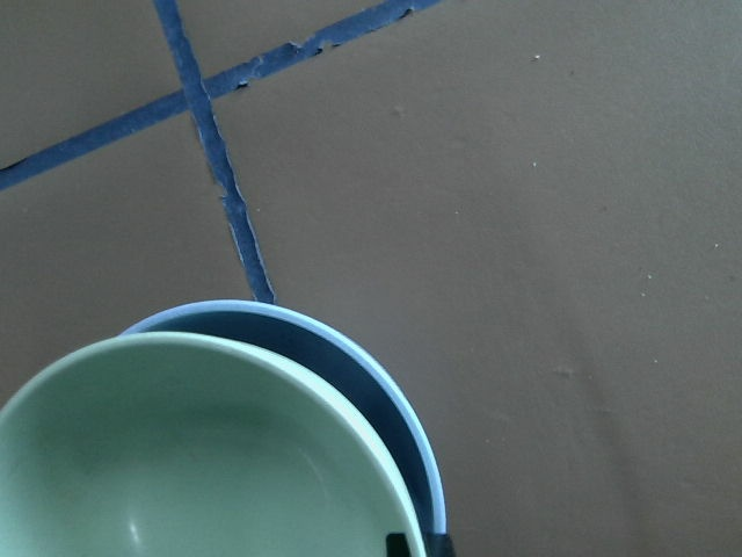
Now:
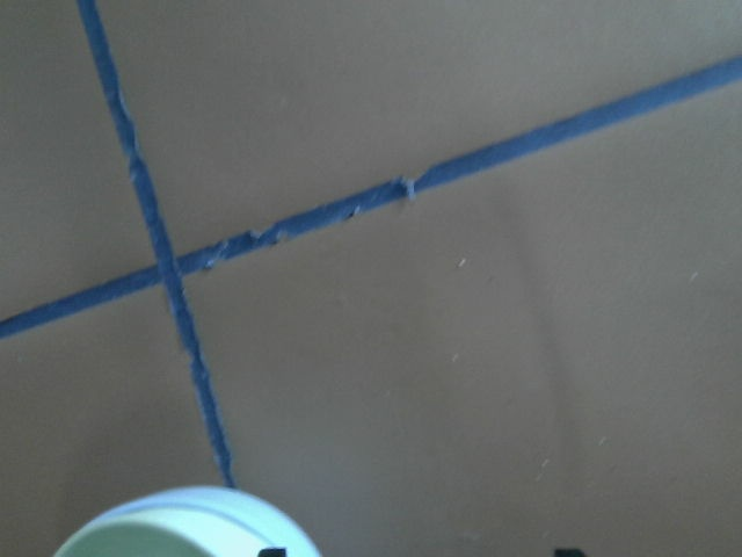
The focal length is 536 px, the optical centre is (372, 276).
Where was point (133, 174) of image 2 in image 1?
out of view
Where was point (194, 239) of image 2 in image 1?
[225, 56]
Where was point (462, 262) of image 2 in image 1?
[534, 55]
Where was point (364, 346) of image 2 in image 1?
[425, 160]
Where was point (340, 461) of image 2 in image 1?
[401, 294]
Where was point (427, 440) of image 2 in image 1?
[502, 261]
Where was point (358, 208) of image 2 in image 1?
[413, 7]
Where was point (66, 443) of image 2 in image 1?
[81, 303]
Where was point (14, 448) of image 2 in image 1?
[20, 313]
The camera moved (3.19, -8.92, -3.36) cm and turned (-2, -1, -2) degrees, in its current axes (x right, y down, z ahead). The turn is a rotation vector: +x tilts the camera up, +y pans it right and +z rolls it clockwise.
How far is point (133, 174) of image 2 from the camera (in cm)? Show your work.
In image 1: out of view, so can't triangulate
Depth by eye ≈ 27.2 cm
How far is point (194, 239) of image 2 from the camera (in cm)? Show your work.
In image 1: (225, 56)
Lens distortion: small
Without the rotation = (225, 56) rotated by (2, 1, 2) degrees = (241, 30)
Disparity in y = 30 - 239 = -209 px
Pixels from centre = 30 - 276 = -246 px
Depth = (focal length × move down - pixels from centre × move ahead) / disparity = (536 × (-8.92) - (-246) × (-3.36)) / (-209) = (-4781.12 - 826.56) / (-209) = -5607.68 / (-209) = 26.8 cm
